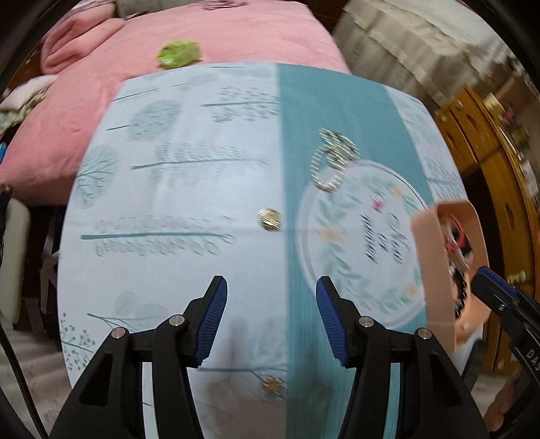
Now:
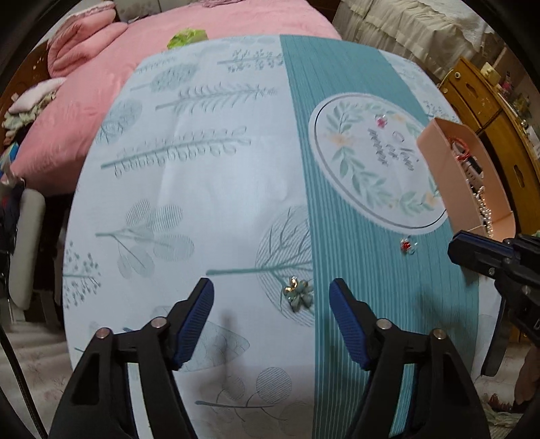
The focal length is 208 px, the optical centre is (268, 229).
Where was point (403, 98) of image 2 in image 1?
[405, 160]
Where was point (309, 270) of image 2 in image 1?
[285, 370]
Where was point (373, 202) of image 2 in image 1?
hidden
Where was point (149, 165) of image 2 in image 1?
[129, 251]
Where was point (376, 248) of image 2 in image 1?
hidden
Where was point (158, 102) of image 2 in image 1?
[135, 159]
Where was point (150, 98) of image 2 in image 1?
[126, 150]
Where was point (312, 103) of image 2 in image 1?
[305, 179]
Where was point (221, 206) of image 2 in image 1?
hidden
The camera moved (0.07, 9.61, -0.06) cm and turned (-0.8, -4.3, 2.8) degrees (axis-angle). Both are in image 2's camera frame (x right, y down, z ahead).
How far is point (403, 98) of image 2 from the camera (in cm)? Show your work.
Same point in image 1: (405, 160)
Lens distortion: too large to triangulate
Depth: about 23.7 cm
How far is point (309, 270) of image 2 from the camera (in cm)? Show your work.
Same point in image 1: (285, 370)
Lens distortion: too large to triangulate
Depth: about 16.3 cm
